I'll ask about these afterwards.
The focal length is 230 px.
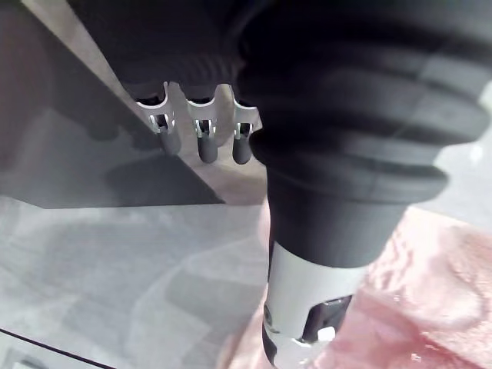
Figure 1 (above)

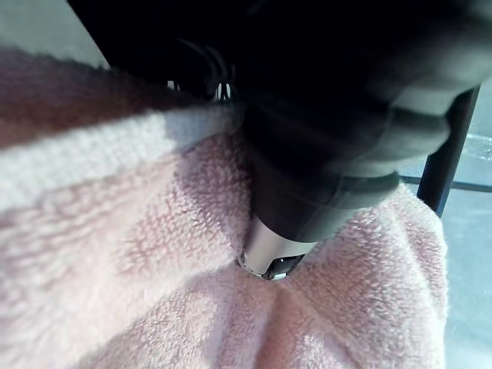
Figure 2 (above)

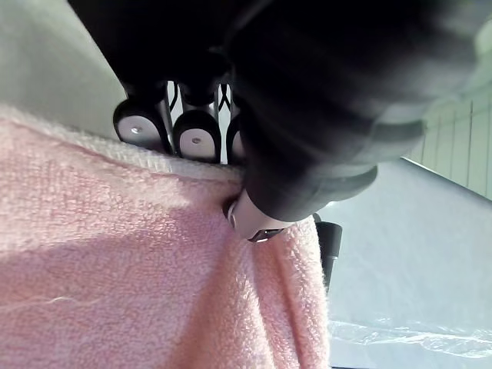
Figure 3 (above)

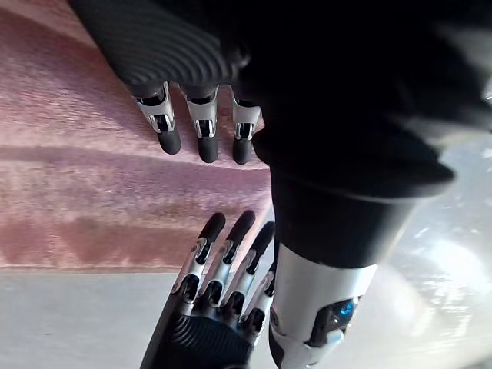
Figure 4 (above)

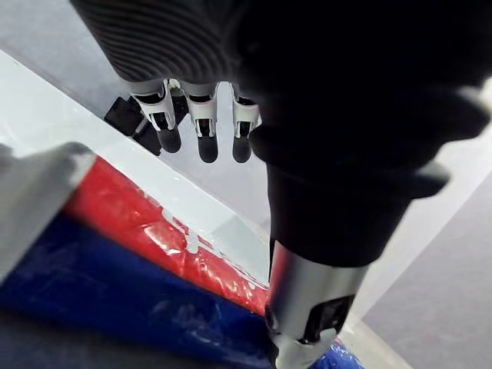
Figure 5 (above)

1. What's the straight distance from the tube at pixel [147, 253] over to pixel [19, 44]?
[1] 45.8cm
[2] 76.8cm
[1]
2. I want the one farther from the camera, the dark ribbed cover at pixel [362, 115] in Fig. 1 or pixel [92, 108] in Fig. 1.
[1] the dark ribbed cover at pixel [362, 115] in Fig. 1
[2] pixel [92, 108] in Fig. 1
[2]
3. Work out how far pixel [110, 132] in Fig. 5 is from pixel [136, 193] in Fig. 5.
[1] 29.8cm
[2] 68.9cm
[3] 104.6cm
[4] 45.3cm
[1]
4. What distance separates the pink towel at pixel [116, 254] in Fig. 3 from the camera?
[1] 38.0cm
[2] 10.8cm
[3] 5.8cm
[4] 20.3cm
[2]
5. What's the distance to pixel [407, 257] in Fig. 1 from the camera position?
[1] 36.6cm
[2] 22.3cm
[2]
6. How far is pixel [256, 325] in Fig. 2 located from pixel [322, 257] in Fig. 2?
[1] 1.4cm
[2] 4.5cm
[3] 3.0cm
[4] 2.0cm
[2]
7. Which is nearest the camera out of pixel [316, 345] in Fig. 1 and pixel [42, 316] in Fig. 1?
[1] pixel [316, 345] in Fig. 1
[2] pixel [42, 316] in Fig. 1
[1]
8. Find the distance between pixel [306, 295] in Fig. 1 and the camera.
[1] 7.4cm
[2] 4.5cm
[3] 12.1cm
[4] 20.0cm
[1]
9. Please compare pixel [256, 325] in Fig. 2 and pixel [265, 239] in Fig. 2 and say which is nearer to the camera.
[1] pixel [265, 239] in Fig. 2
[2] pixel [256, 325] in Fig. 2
[1]
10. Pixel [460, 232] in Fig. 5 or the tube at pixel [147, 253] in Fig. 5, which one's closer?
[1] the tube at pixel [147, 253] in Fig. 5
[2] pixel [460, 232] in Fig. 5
[1]
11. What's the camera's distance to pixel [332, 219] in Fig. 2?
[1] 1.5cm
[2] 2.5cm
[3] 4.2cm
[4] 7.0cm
[4]
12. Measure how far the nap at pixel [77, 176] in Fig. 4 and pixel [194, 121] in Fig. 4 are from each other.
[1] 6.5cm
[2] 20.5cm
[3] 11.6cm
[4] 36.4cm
[3]
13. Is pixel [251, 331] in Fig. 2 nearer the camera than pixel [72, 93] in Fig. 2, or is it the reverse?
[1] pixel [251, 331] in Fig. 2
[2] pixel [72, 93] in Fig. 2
[2]
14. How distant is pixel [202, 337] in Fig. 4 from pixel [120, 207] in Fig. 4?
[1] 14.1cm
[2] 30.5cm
[1]
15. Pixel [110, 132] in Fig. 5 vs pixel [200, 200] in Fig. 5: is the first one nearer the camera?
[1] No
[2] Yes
[2]
